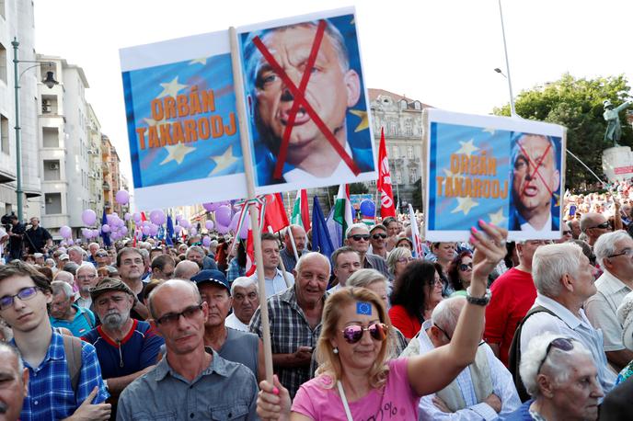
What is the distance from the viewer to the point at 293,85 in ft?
11.2

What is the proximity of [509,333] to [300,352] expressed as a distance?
1610 mm

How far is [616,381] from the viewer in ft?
12.5

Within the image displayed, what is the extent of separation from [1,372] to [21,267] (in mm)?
1160

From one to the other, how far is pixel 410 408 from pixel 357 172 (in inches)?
45.8

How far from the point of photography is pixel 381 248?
30.1ft

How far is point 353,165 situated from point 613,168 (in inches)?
2111

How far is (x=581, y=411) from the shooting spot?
127 inches

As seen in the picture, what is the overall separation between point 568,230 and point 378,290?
14.5 ft

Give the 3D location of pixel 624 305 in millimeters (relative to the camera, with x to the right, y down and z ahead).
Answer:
(1818, 562, 3996)

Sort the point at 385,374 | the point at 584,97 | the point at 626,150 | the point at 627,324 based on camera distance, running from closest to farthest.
the point at 385,374 < the point at 627,324 < the point at 626,150 < the point at 584,97

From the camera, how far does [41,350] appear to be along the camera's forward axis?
3727 millimetres

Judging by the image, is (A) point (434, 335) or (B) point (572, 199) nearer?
(A) point (434, 335)

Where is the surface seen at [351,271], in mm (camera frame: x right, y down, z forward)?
(330, 569, 6297)

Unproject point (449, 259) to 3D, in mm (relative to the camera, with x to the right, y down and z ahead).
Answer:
(1546, 572, 7867)

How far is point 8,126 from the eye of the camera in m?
24.7

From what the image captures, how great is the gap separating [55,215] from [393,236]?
52.5 m

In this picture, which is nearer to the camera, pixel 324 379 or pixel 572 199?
pixel 324 379

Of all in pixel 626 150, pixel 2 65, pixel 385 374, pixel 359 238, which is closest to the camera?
pixel 385 374

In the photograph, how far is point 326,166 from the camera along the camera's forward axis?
11.2 ft

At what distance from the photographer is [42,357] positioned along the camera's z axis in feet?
12.2

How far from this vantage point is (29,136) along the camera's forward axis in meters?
30.0

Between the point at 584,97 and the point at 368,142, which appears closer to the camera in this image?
the point at 368,142
